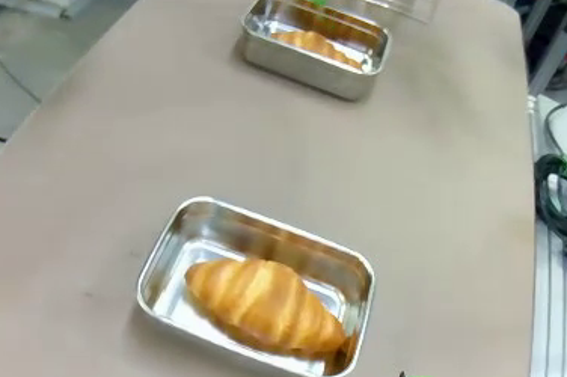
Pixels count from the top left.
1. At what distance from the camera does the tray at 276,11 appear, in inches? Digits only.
28.7
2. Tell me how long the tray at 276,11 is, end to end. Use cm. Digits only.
19.4
